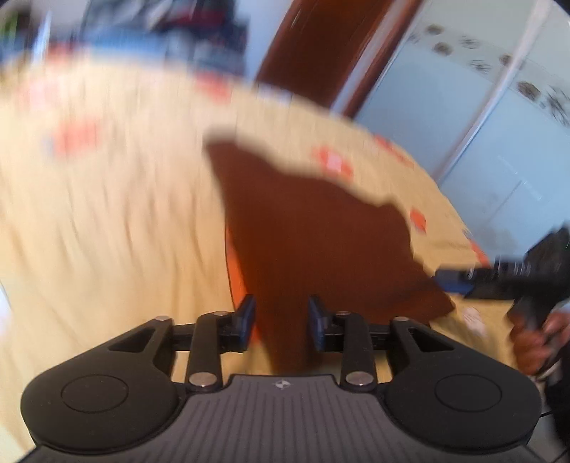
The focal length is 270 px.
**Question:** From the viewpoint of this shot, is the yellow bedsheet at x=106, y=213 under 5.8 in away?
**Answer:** No.

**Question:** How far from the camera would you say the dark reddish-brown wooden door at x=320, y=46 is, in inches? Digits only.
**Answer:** 81.4

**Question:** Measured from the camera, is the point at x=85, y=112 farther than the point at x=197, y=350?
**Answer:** Yes.

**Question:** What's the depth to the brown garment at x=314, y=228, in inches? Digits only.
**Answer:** 11.2

